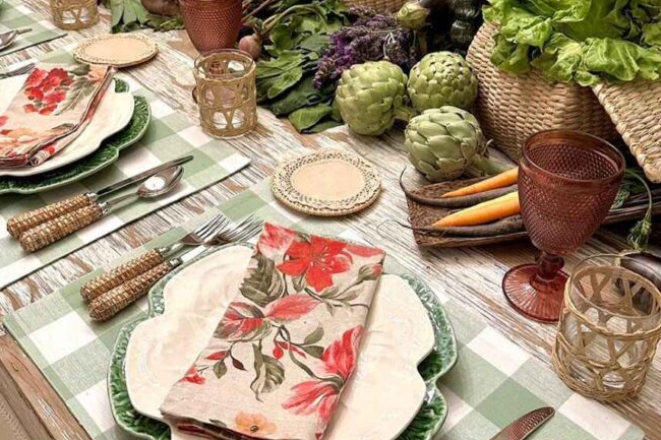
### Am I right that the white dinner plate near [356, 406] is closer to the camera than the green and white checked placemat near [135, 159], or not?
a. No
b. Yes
b. Yes

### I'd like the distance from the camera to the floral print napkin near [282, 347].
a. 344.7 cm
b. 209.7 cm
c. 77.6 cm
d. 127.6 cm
c. 77.6 cm

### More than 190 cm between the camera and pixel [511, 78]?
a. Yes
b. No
b. No

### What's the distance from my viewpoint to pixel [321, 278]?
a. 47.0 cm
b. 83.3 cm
b. 83.3 cm

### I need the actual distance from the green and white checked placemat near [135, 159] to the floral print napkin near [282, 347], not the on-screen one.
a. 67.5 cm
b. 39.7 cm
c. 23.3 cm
b. 39.7 cm

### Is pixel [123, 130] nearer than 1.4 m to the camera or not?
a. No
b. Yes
b. Yes

